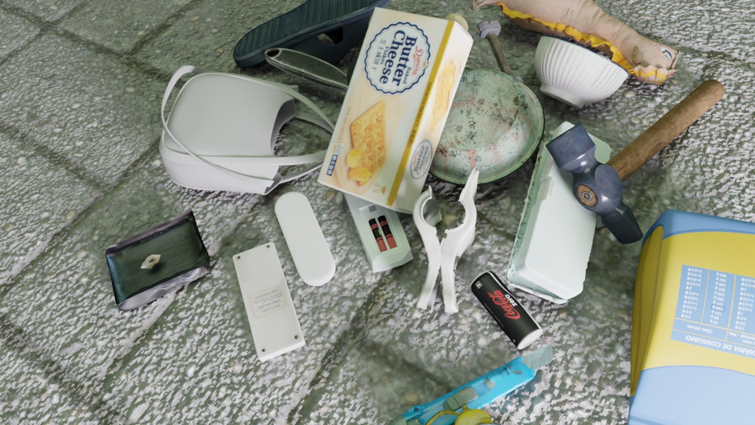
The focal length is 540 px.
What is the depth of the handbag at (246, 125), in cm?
71.3
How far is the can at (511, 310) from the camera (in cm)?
55.4
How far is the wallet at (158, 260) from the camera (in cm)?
63.7
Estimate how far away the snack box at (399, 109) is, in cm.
60.4
